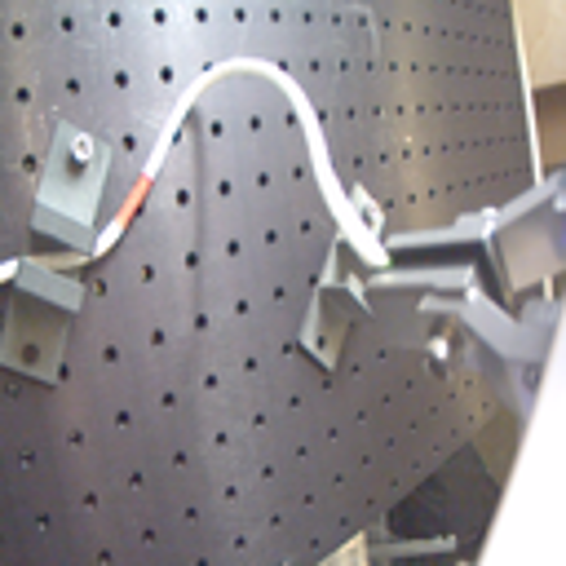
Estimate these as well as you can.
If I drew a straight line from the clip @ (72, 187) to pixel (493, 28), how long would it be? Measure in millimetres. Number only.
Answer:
405
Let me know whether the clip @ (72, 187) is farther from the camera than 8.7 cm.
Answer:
yes
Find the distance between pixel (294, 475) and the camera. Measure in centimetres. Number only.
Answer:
27.3
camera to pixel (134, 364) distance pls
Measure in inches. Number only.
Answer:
8.6
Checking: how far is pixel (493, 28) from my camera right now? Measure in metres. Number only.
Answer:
0.409
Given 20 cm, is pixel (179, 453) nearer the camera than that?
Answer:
no
